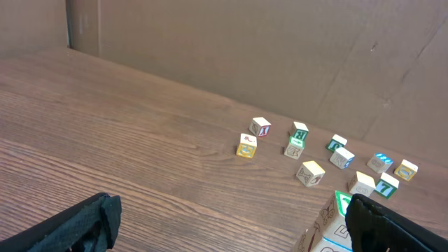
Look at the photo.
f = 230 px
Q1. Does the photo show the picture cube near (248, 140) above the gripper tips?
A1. yes

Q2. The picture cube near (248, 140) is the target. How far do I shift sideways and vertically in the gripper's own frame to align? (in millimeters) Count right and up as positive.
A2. 41, -129

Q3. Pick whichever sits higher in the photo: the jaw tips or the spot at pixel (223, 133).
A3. the spot at pixel (223, 133)

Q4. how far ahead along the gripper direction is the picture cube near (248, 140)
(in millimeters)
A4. 284

